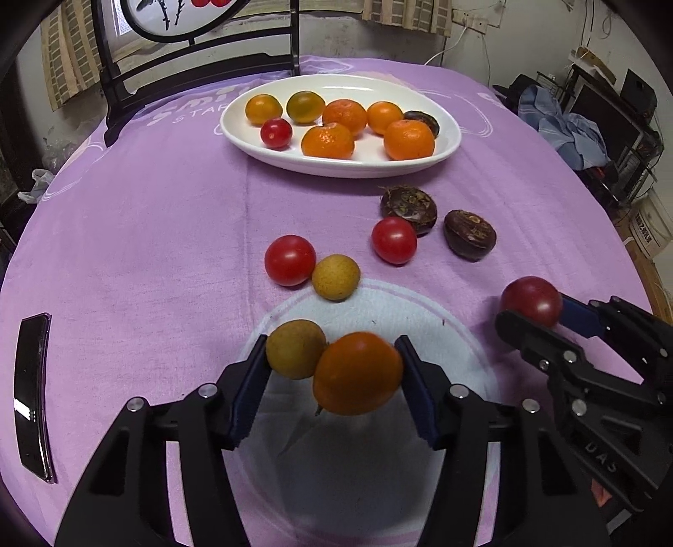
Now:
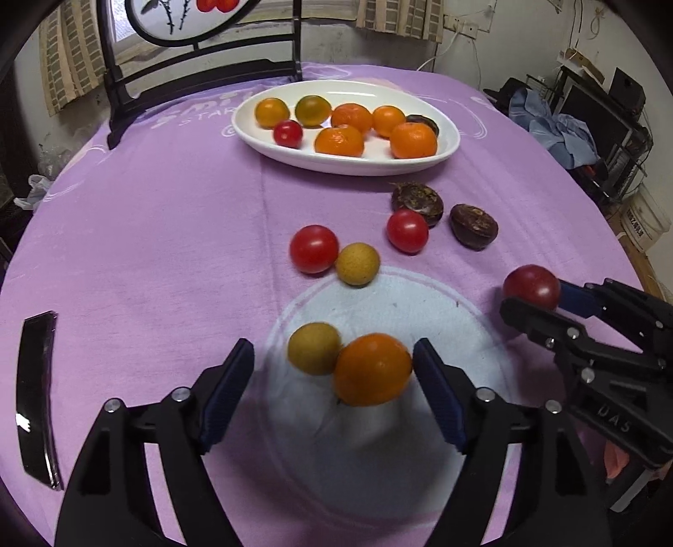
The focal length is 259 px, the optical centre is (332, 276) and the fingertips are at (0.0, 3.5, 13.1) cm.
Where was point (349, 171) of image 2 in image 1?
[336, 173]
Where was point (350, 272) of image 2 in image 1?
[324, 287]
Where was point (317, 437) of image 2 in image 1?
[286, 451]
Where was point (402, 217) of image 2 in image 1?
[388, 225]
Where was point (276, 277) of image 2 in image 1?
[251, 288]
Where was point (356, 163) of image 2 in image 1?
[343, 165]
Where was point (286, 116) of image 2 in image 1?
[278, 113]
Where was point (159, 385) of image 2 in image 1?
[139, 392]
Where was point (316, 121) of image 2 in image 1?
[309, 118]
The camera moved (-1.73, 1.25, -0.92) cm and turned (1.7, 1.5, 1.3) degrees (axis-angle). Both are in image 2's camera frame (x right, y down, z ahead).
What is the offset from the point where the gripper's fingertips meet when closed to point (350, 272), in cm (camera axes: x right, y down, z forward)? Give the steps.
In image 1: (324, 287)
Lens distortion: small
With the camera's turn undone = (324, 287) rotated by (-1.7, -1.5, -1.3) degrees = (318, 295)
Parallax in x = 318 - 350 = -32 px
Pixels from centre = 318 - 332 = -14 px
Depth = (focal length * move right - pixels from centre * move ahead) / parallax = (259 * (-1.73) - (-14) * (-0.92)) / (-32) = (-448.07 - 12.88) / (-32) = -460.95 / (-32) = 14.4 cm
Right of the camera = (x - centre x) * depth / focal length = (350 - 332) * 14.4 / 259 = 1.0 cm
Down from the camera = (y - centre y) * depth / focal length = (272 - 276) * 14.4 / 259 = -0.2 cm
Offset = (right, down, depth) - fingertips = (1.0, -0.2, 14.4) - (0.0, 3.5, 13.1) = (1.0, -3.7, 1.3) cm
Is that point where the fingertips would close? no
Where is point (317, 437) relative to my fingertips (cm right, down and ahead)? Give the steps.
In image 1: (286, 451)
Lens distortion: too large to triangulate
Estimated depth ≈ 11.3 cm
Right of the camera ≈ -0.8 cm
Down from the camera ≈ 8.1 cm
Offset = (right, down, depth) - fingertips = (-0.8, 8.1, 11.3) - (0.0, 3.5, 13.1) = (-0.8, 4.6, -1.8) cm
Is that point where the fingertips would close? no
